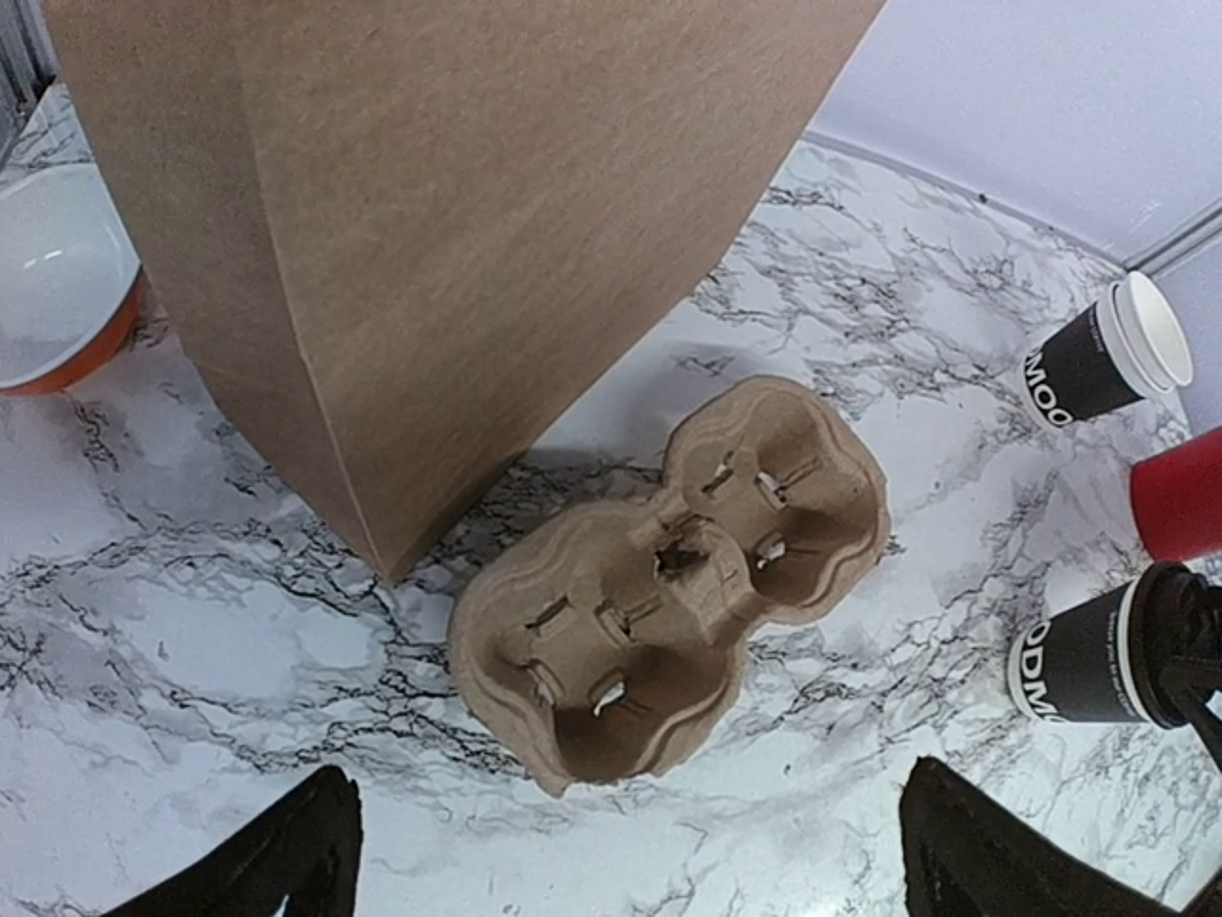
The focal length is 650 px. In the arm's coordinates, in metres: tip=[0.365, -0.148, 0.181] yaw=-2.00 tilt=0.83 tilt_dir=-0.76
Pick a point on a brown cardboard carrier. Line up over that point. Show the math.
Brown cardboard carrier: pixel (600, 639)
Going straight down, the gripper lands at: (505, 744)
Error right in the image ~ 0.048 m
Error up in the image ~ 0.043 m
Image right, in the arm's axes = (cos(yaw), sin(yaw)) = (cos(-2.00), sin(-2.00)) = (-0.416, -0.909)
Image up, in the arm's axes = (-sin(yaw), cos(yaw)) = (0.909, -0.416)
Move = error right * image right + error up * image up = 0.048 * (-0.416, -0.909) + 0.043 * (0.909, -0.416) = (0.019, -0.062) m
Goal = tip + move = (0.365, -0.148) + (0.019, -0.062) = (0.384, -0.210) m
Length of the move = sqrt(0.019**2 + (-0.062)**2) = 0.065 m
Lined up before the move (within 0.02 m)? 0.065 >= 0.02, so no
